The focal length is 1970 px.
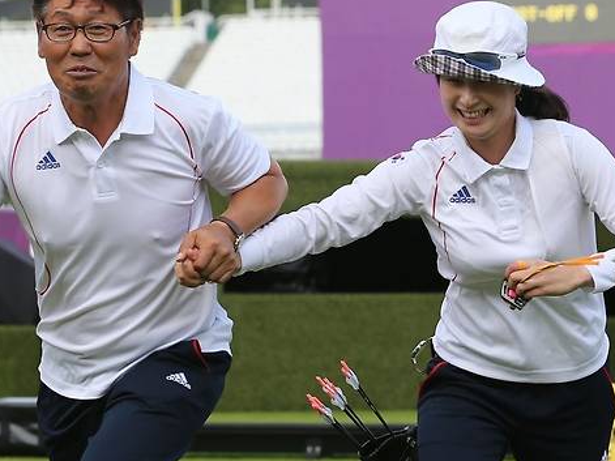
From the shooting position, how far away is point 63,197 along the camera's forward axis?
4891 millimetres

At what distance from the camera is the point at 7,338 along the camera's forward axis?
13153 mm

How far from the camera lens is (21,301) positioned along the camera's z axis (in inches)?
537

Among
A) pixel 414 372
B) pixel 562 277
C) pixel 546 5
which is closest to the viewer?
pixel 562 277

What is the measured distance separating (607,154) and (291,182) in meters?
7.93

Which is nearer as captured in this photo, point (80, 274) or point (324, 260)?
point (80, 274)

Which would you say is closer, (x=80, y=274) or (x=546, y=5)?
(x=80, y=274)

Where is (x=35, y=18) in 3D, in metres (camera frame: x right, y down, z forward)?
(-0.67, -0.52, 4.86)

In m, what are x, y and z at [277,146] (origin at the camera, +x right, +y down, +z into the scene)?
(-0.64, -1.78, 42.18)

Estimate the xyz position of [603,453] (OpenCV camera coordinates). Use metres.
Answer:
(0.75, 0.56, 4.98)

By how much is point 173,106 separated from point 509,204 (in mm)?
886

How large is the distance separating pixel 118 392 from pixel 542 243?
1107 millimetres

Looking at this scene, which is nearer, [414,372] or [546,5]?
[414,372]

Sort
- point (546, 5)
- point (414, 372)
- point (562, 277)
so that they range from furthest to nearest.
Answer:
point (546, 5) > point (414, 372) > point (562, 277)

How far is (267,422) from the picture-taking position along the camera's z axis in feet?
35.1

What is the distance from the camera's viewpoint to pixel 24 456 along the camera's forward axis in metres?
10.6

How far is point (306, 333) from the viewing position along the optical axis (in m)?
12.6

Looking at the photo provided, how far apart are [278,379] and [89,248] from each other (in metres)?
7.80

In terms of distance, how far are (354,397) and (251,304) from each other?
2.91ft

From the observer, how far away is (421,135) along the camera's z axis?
1582cm

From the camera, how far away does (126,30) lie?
193 inches

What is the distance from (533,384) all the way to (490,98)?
716 mm

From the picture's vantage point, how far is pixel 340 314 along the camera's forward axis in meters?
12.6
